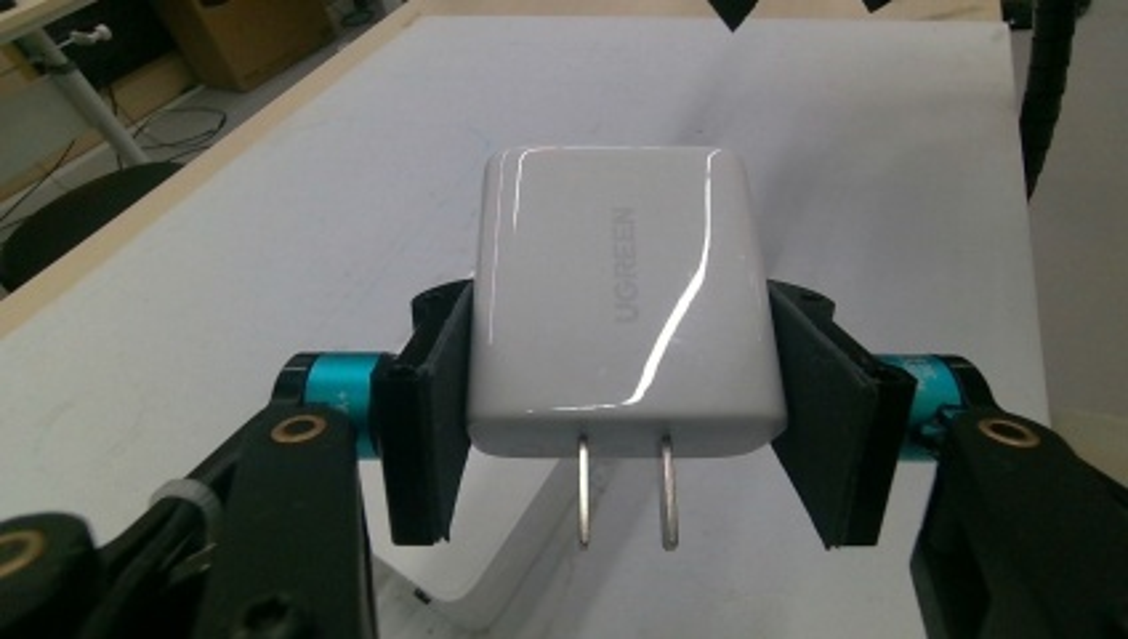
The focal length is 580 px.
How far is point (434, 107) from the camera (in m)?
0.444
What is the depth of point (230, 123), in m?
2.062
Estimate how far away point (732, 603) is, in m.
0.182
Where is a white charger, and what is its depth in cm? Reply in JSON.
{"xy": [623, 366], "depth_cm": 7.7}
